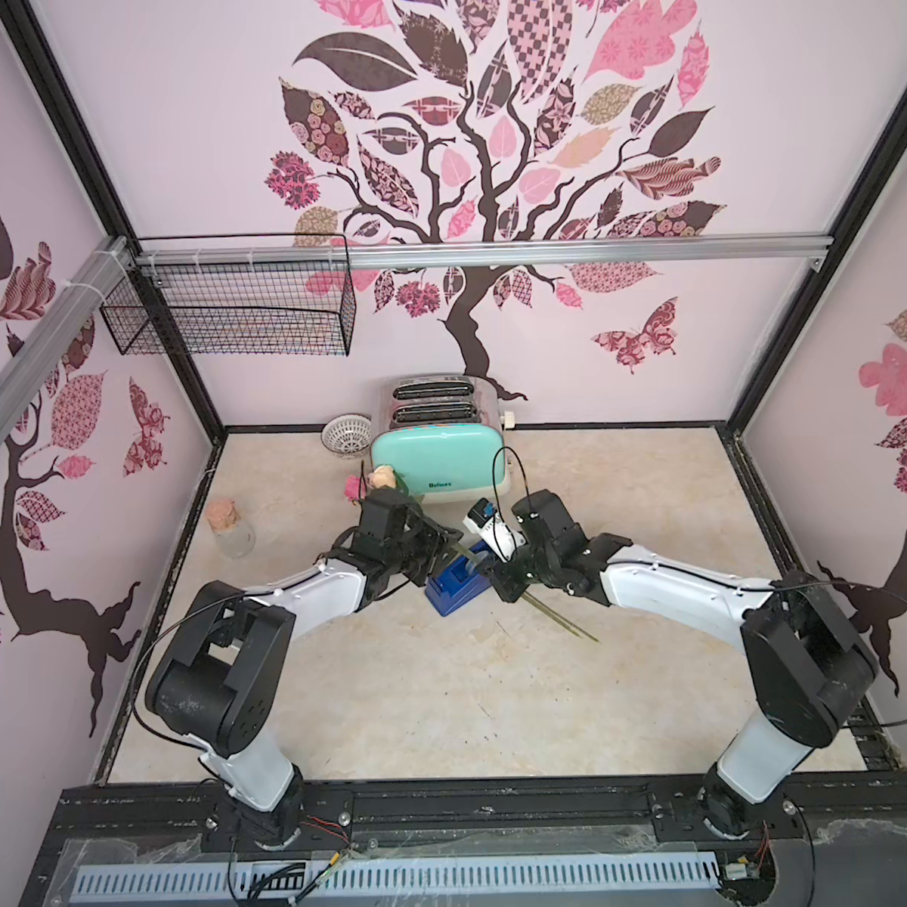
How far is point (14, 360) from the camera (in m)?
0.69
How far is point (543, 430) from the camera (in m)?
1.24
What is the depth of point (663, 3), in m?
0.71
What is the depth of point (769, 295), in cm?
105.8
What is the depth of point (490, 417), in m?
1.02
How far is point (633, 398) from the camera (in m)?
1.23
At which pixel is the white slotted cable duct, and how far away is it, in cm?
(672, 870), 72.0 cm
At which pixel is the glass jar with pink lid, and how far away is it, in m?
(234, 538), 0.984 m
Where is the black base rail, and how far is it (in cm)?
(877, 840), 73.7 cm
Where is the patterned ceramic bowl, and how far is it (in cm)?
(348, 434), 118.9 cm
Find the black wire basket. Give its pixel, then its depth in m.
(150, 309), 0.980 m
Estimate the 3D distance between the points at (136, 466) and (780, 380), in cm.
127.3
